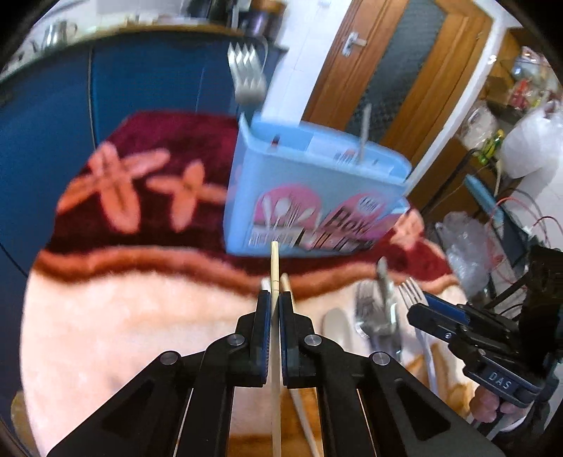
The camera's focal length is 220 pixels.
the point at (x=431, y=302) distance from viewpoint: 15 centimeters
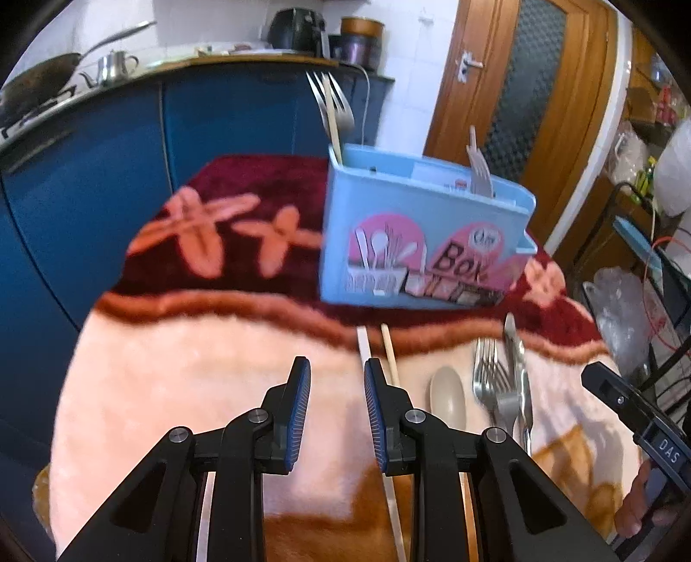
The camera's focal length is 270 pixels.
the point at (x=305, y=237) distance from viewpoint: 26 centimeters
